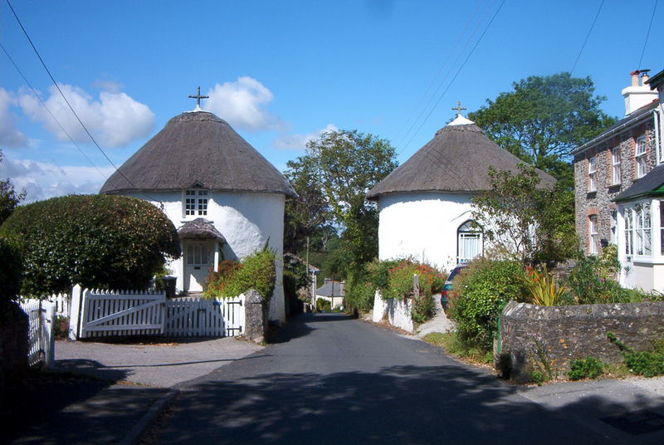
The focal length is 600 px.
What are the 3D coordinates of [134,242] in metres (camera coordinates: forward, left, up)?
(15.08, 4.97, -0.51)

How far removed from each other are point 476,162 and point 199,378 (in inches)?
809

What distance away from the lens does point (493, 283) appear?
1179cm

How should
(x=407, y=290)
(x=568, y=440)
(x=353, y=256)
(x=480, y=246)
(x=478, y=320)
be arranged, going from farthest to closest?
(x=353, y=256) > (x=480, y=246) > (x=407, y=290) > (x=478, y=320) > (x=568, y=440)

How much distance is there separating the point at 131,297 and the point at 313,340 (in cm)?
575

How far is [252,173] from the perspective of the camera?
26609 millimetres

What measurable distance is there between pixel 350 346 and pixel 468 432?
918 cm

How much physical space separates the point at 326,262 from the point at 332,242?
49.1ft

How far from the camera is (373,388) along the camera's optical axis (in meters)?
9.79

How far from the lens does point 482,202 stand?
17.5 metres

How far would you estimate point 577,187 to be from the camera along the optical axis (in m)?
26.7

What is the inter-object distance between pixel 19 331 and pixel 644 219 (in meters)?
15.9

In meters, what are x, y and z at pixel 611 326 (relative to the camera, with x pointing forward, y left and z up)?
(9.63, -4.50, -1.68)

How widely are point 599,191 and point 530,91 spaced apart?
26.3 m

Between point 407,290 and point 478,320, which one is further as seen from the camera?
point 407,290

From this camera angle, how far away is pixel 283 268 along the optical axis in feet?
105

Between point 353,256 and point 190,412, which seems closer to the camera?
point 190,412

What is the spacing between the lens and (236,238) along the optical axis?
85.3ft

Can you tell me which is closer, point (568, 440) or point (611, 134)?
point (568, 440)

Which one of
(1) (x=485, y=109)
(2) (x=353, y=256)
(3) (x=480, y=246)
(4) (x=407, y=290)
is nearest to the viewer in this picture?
(4) (x=407, y=290)

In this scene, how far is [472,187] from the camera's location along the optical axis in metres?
26.7

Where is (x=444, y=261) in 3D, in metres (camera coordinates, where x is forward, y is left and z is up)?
(27.14, -5.10, -1.79)

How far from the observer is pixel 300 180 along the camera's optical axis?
39406 millimetres
